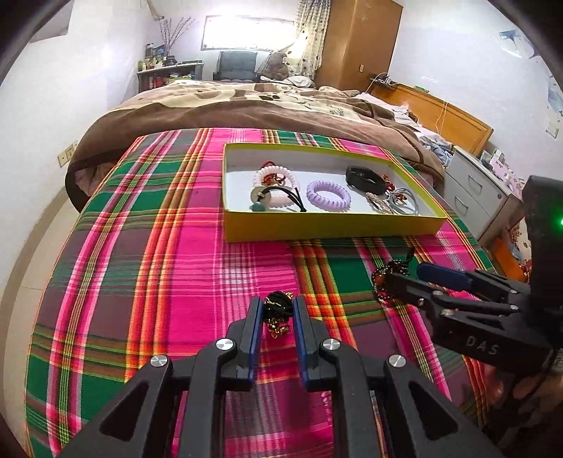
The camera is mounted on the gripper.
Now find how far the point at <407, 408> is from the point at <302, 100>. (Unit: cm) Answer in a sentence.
It comes to 124 cm.
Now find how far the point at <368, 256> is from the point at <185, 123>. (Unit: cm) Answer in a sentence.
It comes to 68 cm.
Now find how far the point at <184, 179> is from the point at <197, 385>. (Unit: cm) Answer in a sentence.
It comes to 24 cm.
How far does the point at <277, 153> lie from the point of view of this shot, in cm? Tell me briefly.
Looks like 28 cm.
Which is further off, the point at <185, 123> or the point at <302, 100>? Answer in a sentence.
The point at <302, 100> is farther.
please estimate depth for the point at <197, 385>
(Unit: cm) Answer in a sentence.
That's 5 cm.
